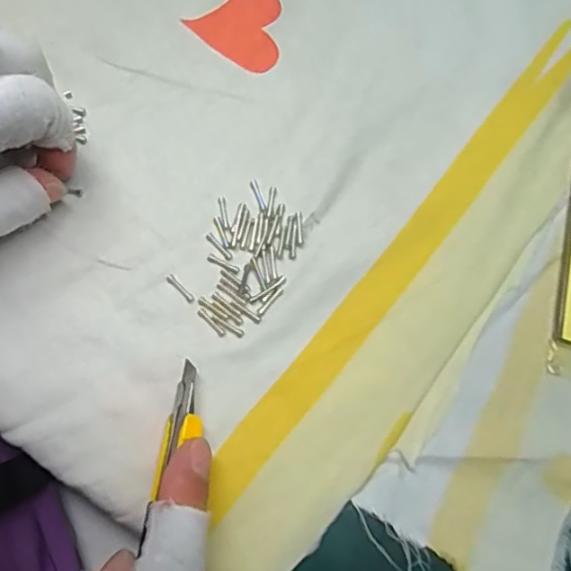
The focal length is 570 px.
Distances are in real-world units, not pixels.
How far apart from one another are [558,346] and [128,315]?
0.18 metres

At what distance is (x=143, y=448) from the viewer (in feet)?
0.73

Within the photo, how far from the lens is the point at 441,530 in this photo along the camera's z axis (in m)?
0.23

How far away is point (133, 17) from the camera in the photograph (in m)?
0.27

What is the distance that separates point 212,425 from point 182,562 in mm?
57

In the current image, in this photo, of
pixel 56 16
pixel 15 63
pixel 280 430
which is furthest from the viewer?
pixel 56 16

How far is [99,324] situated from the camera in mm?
232

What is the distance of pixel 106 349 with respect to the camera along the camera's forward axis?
230 millimetres

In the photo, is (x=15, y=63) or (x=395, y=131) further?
(x=395, y=131)

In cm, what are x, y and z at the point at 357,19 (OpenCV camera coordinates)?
(3.4, -13.0, 28.2)

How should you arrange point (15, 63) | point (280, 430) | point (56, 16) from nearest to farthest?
point (15, 63)
point (280, 430)
point (56, 16)

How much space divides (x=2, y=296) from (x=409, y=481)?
0.595 ft

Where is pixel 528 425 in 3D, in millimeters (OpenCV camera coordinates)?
(98, 57, 246)

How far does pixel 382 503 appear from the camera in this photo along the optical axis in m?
0.23

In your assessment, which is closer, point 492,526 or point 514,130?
point 492,526

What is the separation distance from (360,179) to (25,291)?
0.503ft

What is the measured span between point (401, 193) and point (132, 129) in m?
0.12

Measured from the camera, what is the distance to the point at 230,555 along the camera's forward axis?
0.22 meters

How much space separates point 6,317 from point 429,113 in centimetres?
20.8

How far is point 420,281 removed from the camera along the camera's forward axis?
0.25 metres

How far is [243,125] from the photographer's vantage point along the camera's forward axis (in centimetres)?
26.1

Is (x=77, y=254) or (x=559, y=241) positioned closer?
(x=77, y=254)

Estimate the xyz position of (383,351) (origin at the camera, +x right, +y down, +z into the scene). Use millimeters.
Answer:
(40, 27, 244)
